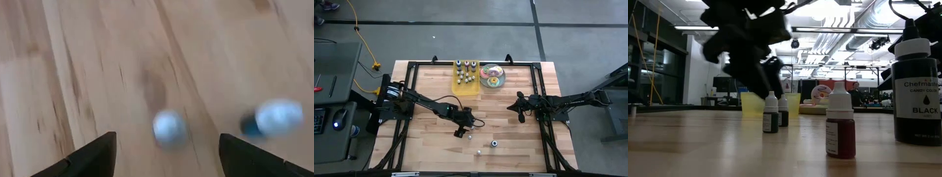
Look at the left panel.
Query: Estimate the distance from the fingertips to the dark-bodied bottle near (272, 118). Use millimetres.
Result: 53 millimetres
